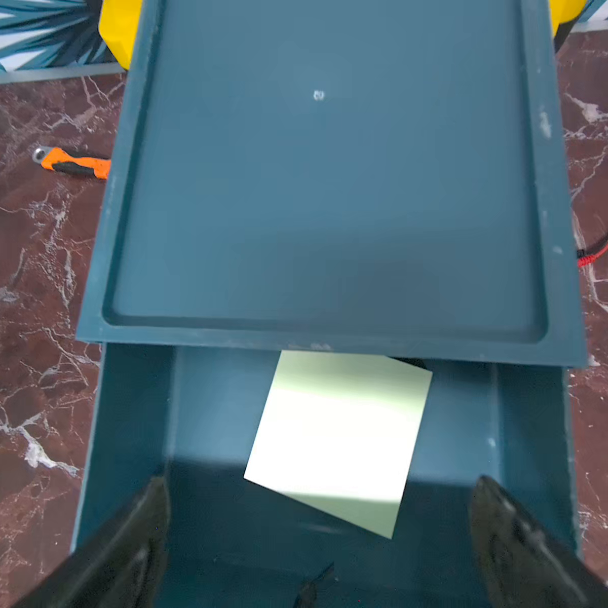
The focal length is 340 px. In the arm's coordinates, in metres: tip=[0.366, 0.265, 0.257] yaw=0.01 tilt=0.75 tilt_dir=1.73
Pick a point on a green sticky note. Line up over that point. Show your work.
Green sticky note: at (344, 406)
Where the gripper would land: (338, 458)
Offset right in the picture ≈ 0.002 m
Offset up in the picture ≈ 0.022 m
Picture right, in the arm's axes = (cos(yaw), sin(yaw)) = (cos(0.01), sin(0.01)) = (1.000, 0.010)
Picture up, in the arm's axes = (-sin(yaw), cos(yaw)) = (-0.010, 1.000)
Move = offset right × picture right + offset up × picture up = 0.002 × (1.000, 0.010) + 0.022 × (-0.010, 1.000) = (0.002, 0.022) m
Target = tip + move = (0.366, 0.265) + (0.002, 0.022) = (0.368, 0.287) m
Length of the move = √(0.002² + 0.022²) = 0.022 m
Lined up before moving (within 0.02 m)? 0.022 ≥ 0.02, so no
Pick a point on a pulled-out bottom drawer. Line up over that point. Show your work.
Pulled-out bottom drawer: at (182, 400)
Where the gripper would land: (338, 458)
Offset right in the picture ≈ -0.092 m
Offset up in the picture ≈ 0.024 m
Picture right, in the arm's axes = (cos(yaw), sin(yaw)) = (cos(0.01), sin(0.01)) = (1.000, 0.010)
Picture up, in the arm's axes = (-sin(yaw), cos(yaw)) = (-0.010, 1.000)
Move = offset right × picture right + offset up × picture up = -0.092 × (1.000, 0.010) + 0.024 × (-0.010, 1.000) = (-0.092, 0.023) m
Target = tip + move = (0.366, 0.265) + (-0.092, 0.023) = (0.274, 0.288) m
Length of the move = √((-0.092)² + 0.023²) = 0.095 m
Lined up before moving (within 0.02 m)? 0.095 ≥ 0.02, so no
